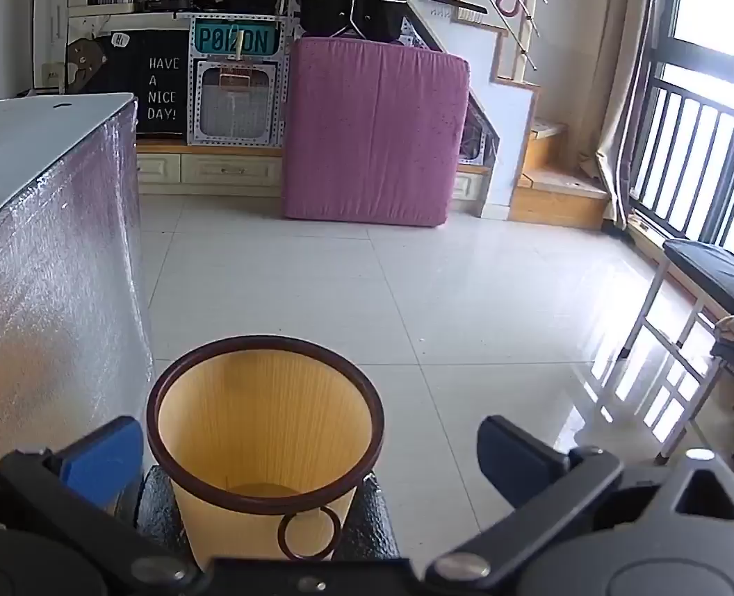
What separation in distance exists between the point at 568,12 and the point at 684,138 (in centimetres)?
94.6

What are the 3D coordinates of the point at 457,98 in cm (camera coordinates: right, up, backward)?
(38.5, 81.9, -202.3)

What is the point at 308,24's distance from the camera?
6.202 ft

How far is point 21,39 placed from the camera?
198.8 cm

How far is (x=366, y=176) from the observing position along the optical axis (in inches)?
82.91

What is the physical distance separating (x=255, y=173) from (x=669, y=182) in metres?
2.116

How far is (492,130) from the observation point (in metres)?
2.307

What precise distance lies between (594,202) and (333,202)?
1.435 m

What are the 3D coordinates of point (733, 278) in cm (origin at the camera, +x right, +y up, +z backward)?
(115.0, 5.5, -132.3)

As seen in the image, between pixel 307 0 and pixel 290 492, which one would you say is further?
pixel 307 0

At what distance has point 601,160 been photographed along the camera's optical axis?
2.594m

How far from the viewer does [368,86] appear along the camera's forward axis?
1.937 m

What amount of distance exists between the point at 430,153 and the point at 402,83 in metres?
0.318

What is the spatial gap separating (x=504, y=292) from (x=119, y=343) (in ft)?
5.108

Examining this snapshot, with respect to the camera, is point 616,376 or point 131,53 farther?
point 131,53

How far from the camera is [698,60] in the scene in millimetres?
2053

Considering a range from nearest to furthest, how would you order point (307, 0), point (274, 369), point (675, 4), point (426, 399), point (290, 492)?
point (274, 369) < point (290, 492) < point (426, 399) < point (307, 0) < point (675, 4)

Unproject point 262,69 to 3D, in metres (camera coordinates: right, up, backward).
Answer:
(-0.424, 0.961, -2.005)

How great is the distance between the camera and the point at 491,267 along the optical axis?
2.084 metres

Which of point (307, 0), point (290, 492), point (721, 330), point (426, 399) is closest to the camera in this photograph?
point (290, 492)

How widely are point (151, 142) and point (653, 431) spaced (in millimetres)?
2269

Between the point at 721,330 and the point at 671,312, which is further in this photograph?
the point at 671,312

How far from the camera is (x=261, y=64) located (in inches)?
78.40
